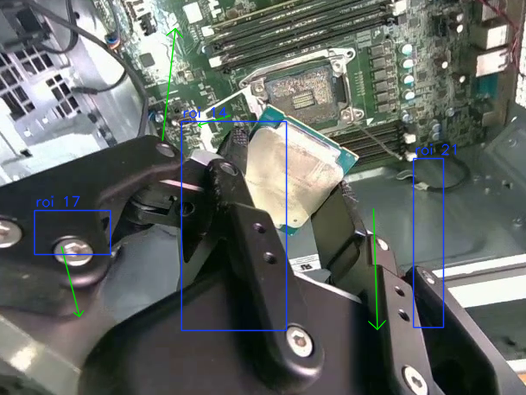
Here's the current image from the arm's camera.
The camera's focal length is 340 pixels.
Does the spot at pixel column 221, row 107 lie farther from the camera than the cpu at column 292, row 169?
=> Yes.
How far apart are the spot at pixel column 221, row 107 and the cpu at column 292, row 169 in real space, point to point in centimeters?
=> 19.5
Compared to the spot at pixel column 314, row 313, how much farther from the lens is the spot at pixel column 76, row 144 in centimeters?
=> 17.1
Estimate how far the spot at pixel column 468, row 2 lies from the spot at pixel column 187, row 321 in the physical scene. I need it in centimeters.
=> 31.6
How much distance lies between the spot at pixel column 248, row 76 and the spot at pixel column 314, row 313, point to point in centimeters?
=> 25.8
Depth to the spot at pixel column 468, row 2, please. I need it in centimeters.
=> 26.1
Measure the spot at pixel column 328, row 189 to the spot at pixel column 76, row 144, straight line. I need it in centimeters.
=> 19.8
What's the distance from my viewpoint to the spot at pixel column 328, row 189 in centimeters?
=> 14.8
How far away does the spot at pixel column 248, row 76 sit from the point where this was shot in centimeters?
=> 29.9
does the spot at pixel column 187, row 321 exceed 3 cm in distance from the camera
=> Yes.
